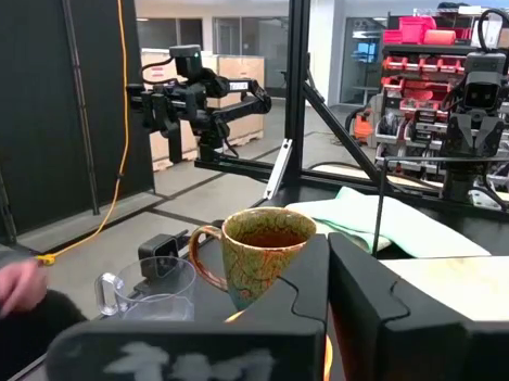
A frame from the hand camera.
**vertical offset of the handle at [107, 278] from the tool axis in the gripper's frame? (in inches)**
Down: 5.5 inches

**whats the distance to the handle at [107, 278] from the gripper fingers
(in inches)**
Roughly 11.6 inches

